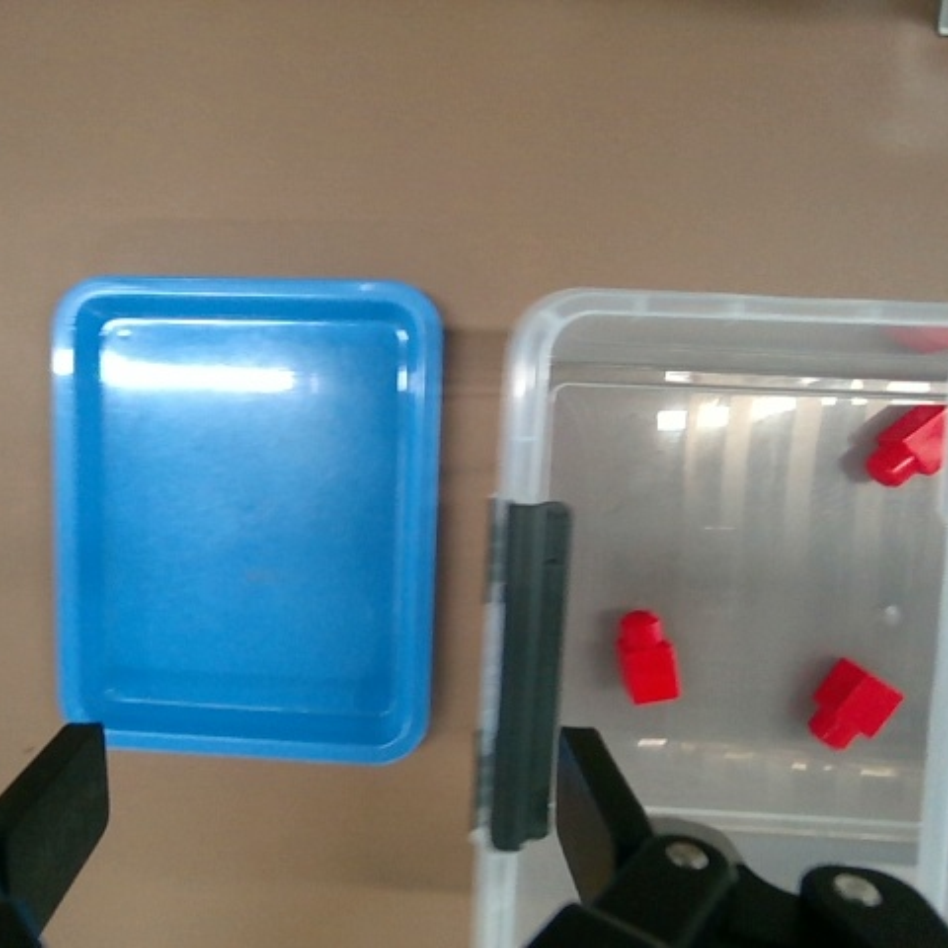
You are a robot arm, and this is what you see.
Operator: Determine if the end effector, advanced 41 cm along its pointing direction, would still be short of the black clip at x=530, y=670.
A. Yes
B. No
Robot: B
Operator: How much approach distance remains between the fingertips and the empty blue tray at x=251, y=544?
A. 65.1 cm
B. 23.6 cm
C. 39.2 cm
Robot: C
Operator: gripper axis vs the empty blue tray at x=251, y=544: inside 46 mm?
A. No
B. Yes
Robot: A
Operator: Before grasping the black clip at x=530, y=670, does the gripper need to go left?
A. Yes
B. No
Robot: B
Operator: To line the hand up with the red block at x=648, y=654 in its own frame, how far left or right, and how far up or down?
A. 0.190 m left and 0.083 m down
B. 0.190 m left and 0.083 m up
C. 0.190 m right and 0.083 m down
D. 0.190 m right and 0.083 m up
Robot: C
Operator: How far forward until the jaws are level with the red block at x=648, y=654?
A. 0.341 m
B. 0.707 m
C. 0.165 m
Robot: A
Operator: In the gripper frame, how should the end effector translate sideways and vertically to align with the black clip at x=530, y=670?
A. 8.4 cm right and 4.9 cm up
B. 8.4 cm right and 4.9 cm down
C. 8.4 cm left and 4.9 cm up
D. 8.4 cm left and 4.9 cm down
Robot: B
